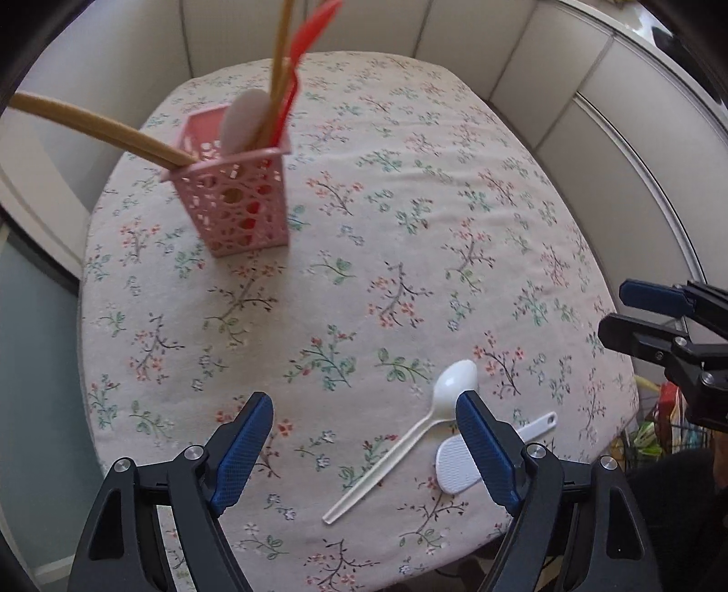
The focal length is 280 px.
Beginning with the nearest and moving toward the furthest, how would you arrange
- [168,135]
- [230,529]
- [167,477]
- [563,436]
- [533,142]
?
1. [167,477]
2. [230,529]
3. [563,436]
4. [168,135]
5. [533,142]

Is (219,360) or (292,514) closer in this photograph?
(292,514)

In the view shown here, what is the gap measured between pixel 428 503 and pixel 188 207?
0.26 meters

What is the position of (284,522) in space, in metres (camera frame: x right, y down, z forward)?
(-0.056, 0.139, 0.151)

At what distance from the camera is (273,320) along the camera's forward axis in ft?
0.65

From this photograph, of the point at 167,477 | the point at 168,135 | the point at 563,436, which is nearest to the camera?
the point at 167,477

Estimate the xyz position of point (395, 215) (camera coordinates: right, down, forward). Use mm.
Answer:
(27, -96, 245)

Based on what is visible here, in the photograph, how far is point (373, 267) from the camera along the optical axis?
0.22 meters

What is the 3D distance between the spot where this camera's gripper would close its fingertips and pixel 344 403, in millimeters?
63

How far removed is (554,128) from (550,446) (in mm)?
1012

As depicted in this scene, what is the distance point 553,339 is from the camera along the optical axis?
0.23 meters

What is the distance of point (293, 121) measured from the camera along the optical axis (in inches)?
11.09

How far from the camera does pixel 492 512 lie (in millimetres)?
173

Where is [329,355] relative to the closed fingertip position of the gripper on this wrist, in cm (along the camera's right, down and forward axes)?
(-2.5, -0.9, 6.6)

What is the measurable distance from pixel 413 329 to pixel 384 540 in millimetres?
163

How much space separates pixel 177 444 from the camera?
154 mm

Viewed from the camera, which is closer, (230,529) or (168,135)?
(230,529)

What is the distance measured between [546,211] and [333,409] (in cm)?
34.8

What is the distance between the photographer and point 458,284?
23.3cm

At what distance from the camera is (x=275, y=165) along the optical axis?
0.445ft

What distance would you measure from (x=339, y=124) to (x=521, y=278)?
0.922 feet

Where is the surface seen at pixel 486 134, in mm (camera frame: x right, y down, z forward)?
(188, -290, 338)

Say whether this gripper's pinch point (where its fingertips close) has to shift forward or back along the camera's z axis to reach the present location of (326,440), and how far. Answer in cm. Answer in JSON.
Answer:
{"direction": "forward", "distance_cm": 4.6}

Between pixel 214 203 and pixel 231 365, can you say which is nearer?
pixel 214 203

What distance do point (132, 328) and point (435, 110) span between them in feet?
1.57

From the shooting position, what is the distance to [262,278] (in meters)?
0.21

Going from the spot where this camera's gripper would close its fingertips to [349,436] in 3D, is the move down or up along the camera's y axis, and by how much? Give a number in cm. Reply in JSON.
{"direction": "down", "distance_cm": 4.4}
